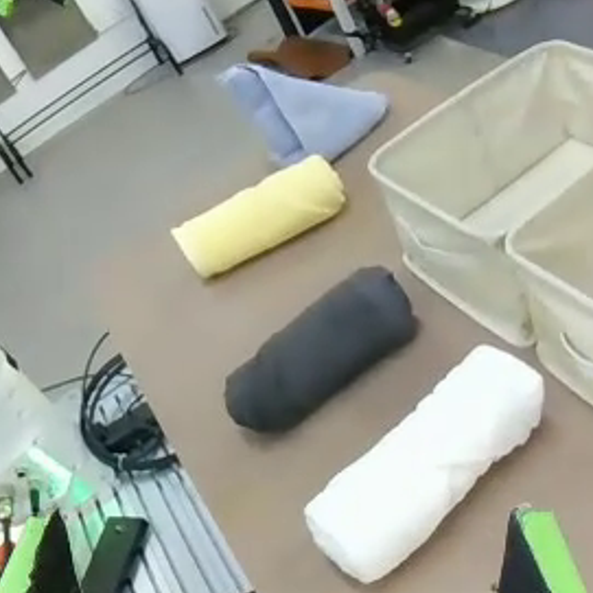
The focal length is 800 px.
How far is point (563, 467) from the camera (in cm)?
62.4
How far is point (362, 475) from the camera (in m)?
0.613
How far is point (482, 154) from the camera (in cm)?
86.5
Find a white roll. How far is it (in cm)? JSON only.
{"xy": [425, 462], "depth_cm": 60.8}
